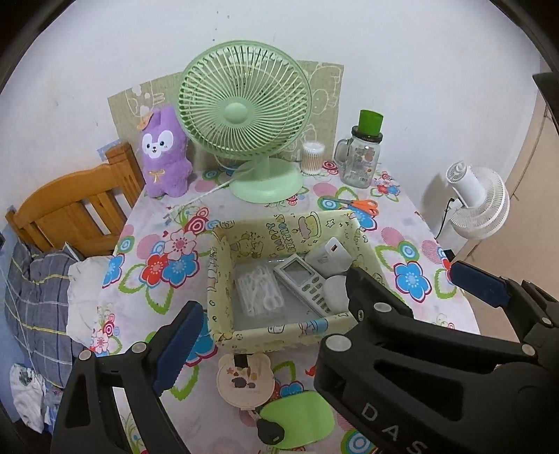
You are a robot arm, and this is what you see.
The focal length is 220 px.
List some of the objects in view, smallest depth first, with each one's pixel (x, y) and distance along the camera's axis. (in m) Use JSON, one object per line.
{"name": "green oval mat", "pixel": [305, 417], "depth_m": 0.199}
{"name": "green desk fan", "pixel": [248, 101], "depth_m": 0.246}
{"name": "white power adapter", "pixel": [329, 258], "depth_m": 0.281}
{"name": "white remote control", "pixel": [307, 284], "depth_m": 0.295}
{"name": "yellow storage box", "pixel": [279, 235], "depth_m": 0.302}
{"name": "purple plush toy", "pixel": [166, 169], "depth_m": 0.418}
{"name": "glass mason jar mug", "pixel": [356, 158], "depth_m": 0.433}
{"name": "orange scissors", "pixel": [370, 207], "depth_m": 0.447}
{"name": "cotton swab container", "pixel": [312, 161], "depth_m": 0.492}

